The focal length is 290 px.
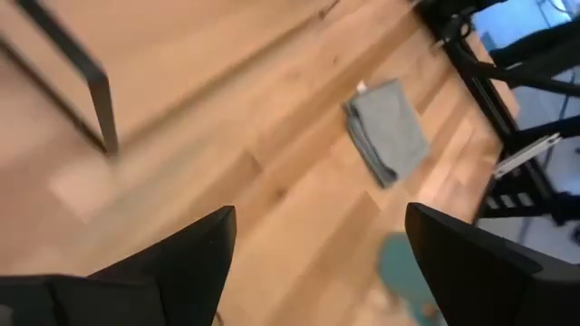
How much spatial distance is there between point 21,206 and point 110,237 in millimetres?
77

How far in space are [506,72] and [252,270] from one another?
0.700 metres

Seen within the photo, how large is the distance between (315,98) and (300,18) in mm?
135

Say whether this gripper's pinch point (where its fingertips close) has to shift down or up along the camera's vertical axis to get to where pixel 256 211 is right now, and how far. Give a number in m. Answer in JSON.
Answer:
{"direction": "down", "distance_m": 0.039}

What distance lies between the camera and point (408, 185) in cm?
52.9

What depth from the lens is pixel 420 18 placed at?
664 mm

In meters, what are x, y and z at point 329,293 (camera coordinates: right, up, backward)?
(0.050, -0.177, -0.403)

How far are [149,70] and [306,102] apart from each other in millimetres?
220

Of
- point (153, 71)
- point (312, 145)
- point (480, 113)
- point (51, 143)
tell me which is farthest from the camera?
point (480, 113)

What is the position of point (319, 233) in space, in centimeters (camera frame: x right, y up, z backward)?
(3.8, -9.5, -41.6)

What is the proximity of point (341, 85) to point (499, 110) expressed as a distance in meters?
0.503

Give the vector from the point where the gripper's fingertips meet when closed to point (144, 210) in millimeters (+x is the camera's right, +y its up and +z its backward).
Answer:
(-168, -28, -200)

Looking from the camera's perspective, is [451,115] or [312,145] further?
[451,115]

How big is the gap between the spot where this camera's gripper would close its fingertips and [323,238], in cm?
32.1

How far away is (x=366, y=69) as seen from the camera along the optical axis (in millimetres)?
537

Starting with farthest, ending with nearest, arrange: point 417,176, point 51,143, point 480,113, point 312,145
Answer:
point 480,113 > point 417,176 > point 312,145 > point 51,143

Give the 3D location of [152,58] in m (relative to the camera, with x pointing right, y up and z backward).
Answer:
(-0.164, 0.125, -0.340)

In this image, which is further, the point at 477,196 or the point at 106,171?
the point at 477,196

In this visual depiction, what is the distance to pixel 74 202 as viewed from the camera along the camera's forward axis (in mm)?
280

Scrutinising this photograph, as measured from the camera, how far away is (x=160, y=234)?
1.025 feet

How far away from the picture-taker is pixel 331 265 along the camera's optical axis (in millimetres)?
414

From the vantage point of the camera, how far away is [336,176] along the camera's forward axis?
0.452 meters

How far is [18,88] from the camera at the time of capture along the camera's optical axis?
27.5 centimetres

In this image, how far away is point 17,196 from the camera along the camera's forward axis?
0.855ft

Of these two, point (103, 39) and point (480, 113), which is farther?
point (480, 113)

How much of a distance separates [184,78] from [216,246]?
320 millimetres

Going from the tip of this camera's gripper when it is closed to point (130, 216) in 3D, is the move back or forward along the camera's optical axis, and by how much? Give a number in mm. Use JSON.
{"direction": "forward", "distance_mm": 193}
